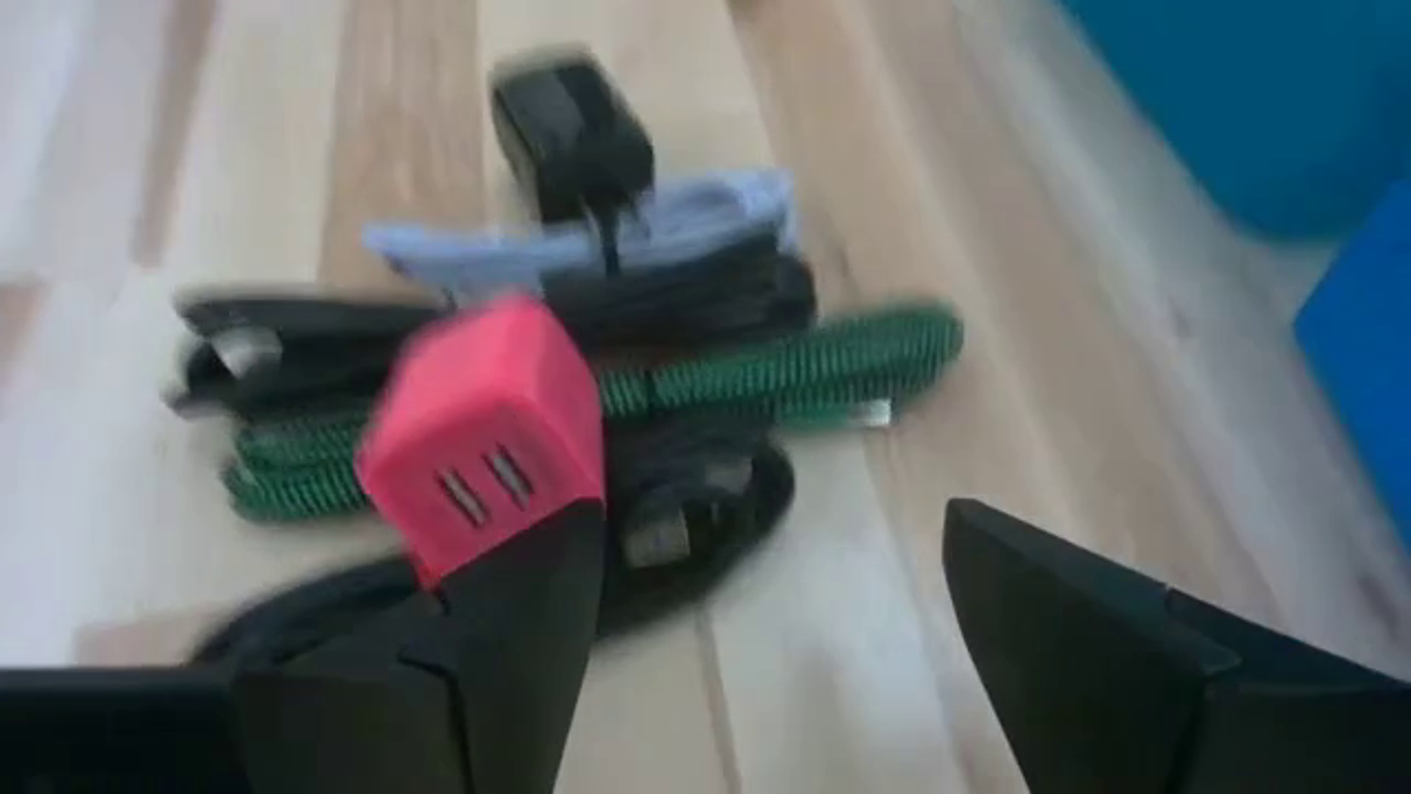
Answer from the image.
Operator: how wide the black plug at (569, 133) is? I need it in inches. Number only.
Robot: 1.3
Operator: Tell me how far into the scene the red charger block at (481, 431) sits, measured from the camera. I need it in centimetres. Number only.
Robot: 11.3
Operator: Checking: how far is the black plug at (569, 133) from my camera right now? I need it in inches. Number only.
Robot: 7.1
